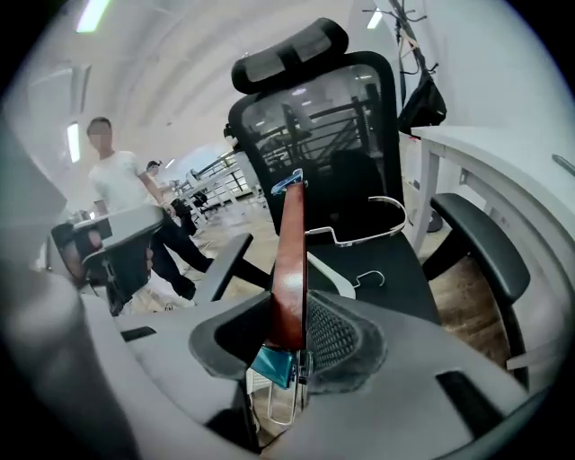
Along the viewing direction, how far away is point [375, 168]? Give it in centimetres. The camera is 33.3 centimetres from point [375, 168].
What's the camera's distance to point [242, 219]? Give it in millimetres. Roughly 2102 millimetres from the viewpoint.
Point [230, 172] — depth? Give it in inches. Its depth is about 81.5 inches.
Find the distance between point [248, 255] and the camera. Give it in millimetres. Roughly 1347 millimetres.
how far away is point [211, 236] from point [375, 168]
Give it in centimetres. Approximately 234.2 centimetres.
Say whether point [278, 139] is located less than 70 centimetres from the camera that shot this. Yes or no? Yes.
